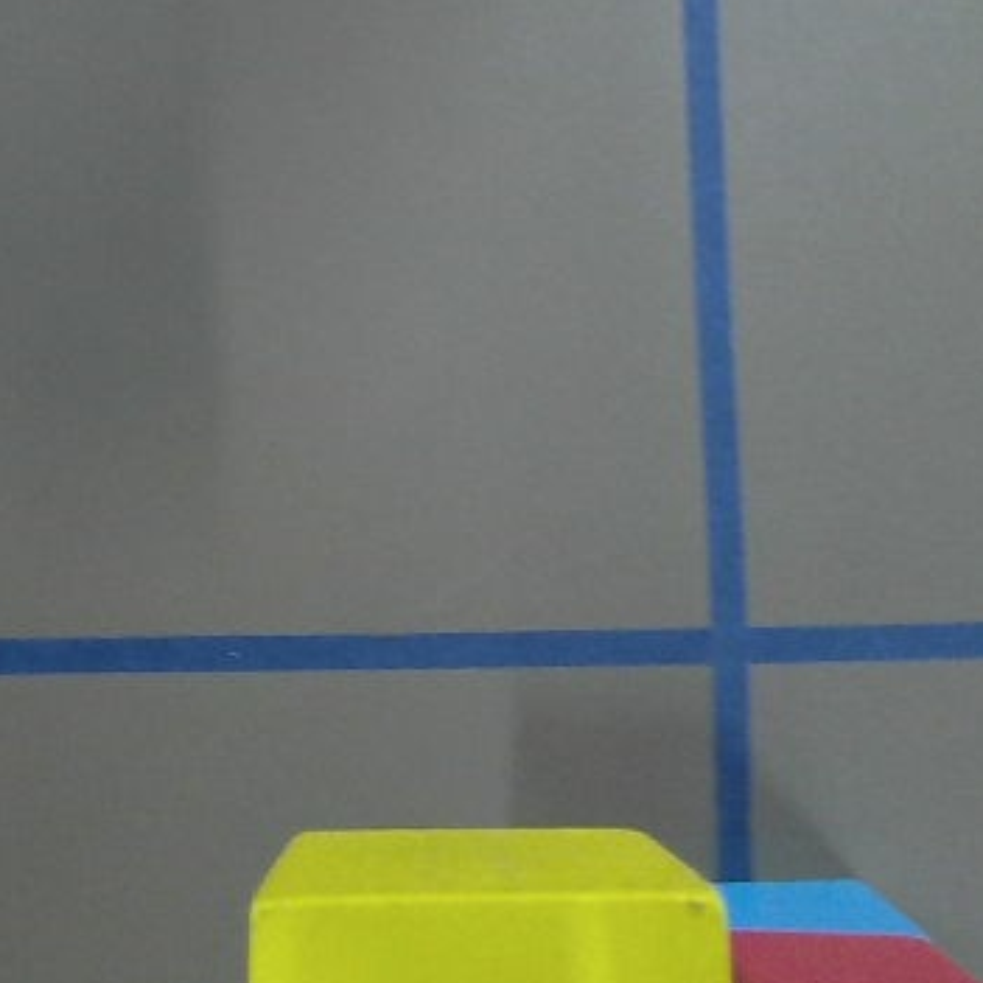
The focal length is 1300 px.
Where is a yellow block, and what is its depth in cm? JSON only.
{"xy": [443, 936], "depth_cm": 15.5}
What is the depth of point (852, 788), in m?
0.36
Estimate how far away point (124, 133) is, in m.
0.38
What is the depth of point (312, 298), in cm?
37.4
